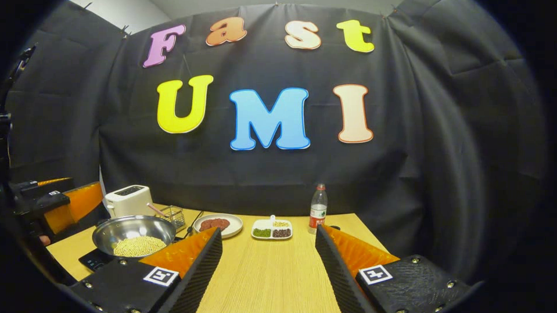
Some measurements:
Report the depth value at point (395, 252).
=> 73.1 cm
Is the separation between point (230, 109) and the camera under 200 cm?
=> yes
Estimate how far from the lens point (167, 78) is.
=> 80.3 cm
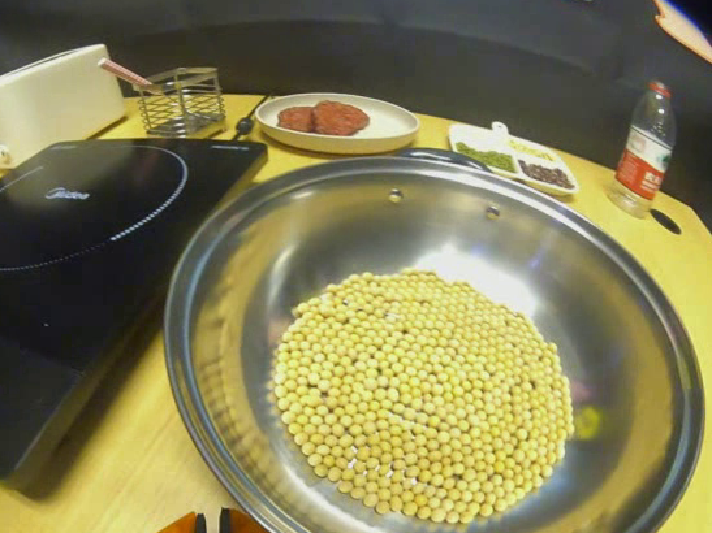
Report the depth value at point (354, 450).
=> 18.0 cm
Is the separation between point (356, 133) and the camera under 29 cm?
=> no
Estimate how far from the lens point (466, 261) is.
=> 30.0 cm
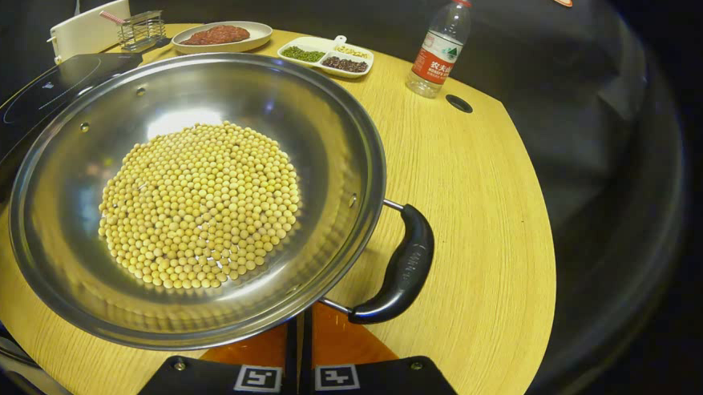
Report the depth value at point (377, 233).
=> 21.1 cm
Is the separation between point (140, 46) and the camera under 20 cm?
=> no
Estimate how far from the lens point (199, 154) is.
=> 18.9 cm
